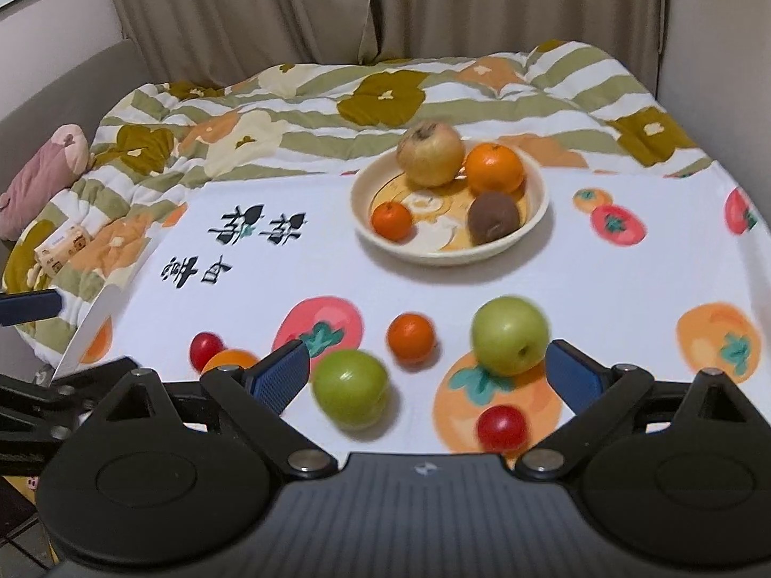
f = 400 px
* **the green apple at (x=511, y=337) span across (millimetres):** 52
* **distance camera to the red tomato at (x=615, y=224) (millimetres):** 367
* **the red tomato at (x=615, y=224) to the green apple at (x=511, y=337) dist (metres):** 0.202
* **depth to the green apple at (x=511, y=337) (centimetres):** 24.3
